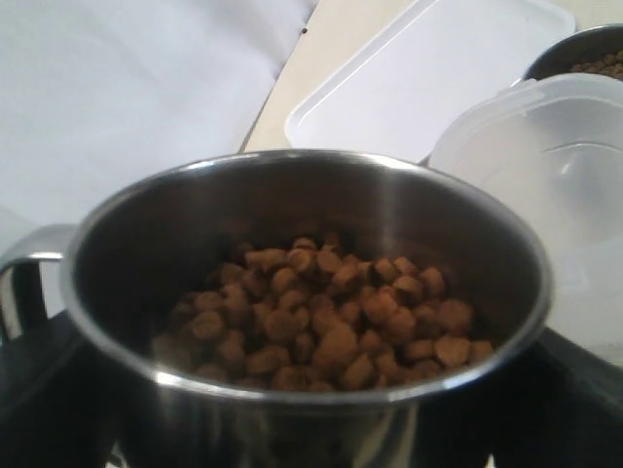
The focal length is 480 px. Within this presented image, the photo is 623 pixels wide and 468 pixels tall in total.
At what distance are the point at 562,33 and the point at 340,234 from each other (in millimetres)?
355

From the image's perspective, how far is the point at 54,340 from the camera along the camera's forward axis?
7.4cm

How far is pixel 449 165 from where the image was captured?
0.202 metres

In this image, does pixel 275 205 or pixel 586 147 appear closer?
pixel 275 205

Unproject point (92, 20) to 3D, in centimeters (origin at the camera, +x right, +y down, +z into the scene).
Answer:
(-21.3, -18.8, 47.6)

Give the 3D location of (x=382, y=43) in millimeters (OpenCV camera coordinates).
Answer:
(81, -186, 533)

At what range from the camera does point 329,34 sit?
61.7 centimetres

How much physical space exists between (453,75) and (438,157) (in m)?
0.278

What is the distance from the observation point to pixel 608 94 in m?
0.173

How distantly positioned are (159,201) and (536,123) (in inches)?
6.12

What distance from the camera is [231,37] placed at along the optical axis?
58.7 centimetres

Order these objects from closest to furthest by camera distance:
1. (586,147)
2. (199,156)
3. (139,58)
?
(586,147) < (139,58) < (199,156)

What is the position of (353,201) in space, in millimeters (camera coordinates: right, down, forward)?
(13, -3, 135)

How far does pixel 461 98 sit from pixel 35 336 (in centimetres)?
41.0

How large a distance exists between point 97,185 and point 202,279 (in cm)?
40.1

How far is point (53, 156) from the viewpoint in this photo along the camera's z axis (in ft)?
1.501

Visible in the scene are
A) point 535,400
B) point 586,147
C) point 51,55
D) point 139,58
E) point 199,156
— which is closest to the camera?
point 535,400

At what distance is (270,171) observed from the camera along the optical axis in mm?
135

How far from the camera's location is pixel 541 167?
21.3 centimetres

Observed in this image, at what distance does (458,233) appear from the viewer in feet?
0.386

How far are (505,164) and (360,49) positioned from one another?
364 millimetres

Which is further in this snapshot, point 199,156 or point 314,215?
point 199,156

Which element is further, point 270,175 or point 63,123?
point 63,123
